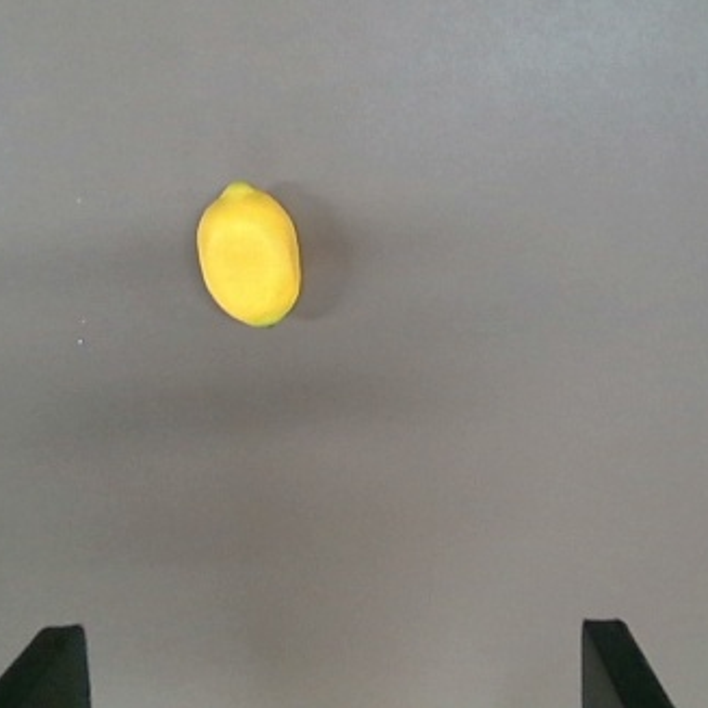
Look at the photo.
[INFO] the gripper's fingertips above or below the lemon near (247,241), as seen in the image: below
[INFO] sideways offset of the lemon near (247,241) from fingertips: 7.1 centimeters left
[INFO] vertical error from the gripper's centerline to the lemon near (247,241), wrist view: 7.4 centimeters up
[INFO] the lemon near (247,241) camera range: 50.2 centimeters
